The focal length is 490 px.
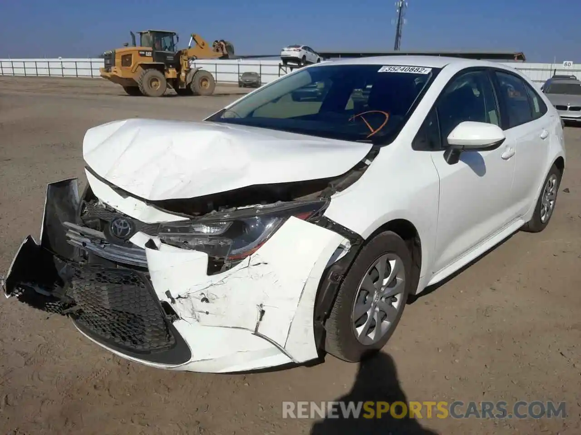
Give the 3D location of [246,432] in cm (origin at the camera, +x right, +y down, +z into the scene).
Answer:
(-21, 102, 234)

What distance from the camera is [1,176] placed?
6.80 metres

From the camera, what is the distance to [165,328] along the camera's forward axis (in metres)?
2.38

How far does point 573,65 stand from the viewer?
32.1 meters

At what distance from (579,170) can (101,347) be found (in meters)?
8.32

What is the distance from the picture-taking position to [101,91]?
27953mm

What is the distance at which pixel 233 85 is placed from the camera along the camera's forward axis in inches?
1576

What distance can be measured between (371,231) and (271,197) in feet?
1.74

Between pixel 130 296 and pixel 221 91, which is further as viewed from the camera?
pixel 221 91

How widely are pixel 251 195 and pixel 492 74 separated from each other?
2.60 m

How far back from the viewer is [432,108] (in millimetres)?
3123

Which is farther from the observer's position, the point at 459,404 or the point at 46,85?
the point at 46,85

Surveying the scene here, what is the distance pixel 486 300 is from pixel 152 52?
74.6 feet

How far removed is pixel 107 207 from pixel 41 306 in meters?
0.67

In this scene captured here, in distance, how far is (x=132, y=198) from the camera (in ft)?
8.29

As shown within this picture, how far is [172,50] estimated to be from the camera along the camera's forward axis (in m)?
24.1

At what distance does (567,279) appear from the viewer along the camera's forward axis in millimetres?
4027

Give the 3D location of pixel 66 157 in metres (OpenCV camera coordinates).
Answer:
(-3.71, -0.99, 8.12)

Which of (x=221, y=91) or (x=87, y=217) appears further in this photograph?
(x=221, y=91)

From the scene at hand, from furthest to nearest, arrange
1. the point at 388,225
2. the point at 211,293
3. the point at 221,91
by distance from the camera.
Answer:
the point at 221,91
the point at 388,225
the point at 211,293

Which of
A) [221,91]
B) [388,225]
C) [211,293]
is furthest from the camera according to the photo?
[221,91]

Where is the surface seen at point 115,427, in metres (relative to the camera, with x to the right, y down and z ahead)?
(-0.83, 1.00, 2.34)

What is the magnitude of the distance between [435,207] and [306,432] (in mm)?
1486
